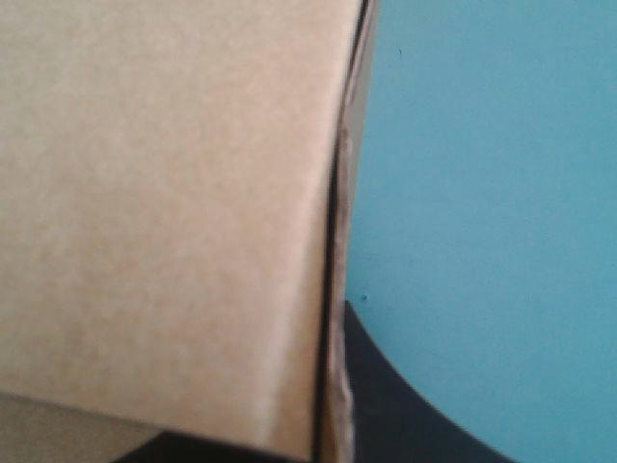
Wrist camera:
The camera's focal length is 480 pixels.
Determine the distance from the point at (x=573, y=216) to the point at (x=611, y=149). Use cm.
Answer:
That's roughly 5.3cm.
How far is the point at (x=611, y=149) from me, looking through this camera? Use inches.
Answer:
Around 12.3in.
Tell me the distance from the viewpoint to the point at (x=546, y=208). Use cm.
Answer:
Its depth is about 30.8cm.
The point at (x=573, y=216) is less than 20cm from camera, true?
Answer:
no
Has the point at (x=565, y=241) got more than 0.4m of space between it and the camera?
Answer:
no
